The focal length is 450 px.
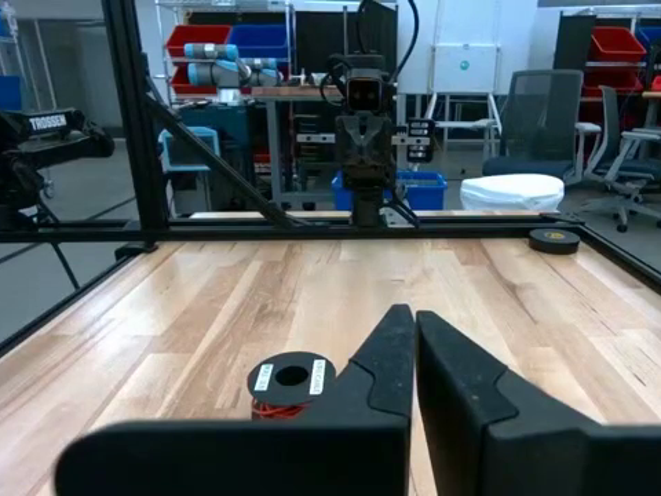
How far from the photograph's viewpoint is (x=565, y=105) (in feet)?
8.941

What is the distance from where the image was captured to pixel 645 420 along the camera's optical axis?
32.0cm

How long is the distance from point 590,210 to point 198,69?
311.6cm

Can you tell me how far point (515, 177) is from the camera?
1921mm

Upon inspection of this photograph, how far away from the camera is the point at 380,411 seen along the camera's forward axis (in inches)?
2.33

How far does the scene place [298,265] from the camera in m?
0.653

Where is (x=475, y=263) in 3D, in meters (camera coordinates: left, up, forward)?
(-0.213, -0.023, 0.634)

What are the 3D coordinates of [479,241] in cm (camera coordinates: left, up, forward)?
(-25.0, 1.0, 72.4)

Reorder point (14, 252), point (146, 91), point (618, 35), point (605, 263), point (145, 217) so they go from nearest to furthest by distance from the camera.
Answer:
point (605, 263)
point (146, 91)
point (145, 217)
point (14, 252)
point (618, 35)

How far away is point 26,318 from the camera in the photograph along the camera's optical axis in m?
2.161

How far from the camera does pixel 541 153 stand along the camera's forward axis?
112.91 inches

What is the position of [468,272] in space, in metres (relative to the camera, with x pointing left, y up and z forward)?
(-0.194, -0.034, 0.607)

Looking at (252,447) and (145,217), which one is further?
(145,217)

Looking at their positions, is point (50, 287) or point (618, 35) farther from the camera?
point (618, 35)

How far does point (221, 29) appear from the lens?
404.6cm

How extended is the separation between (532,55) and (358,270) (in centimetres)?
467.5

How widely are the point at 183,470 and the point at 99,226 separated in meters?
0.872

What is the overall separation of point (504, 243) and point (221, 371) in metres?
0.502

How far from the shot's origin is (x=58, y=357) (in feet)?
1.484

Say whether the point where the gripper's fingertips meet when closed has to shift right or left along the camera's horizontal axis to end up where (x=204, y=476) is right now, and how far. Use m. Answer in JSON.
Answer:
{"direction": "left", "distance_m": 0.031}

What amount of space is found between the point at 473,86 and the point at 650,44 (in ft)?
5.308

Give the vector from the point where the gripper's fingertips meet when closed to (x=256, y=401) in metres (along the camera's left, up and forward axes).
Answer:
(0.073, -0.091, 0.218)

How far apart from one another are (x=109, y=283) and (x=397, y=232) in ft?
1.421

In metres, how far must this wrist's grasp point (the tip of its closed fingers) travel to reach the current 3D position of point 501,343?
0.368

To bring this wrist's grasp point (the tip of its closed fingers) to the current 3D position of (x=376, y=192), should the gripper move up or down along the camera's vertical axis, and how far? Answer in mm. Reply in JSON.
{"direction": "up", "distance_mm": 112}

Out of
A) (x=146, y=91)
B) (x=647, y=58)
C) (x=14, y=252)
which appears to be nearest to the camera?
(x=146, y=91)
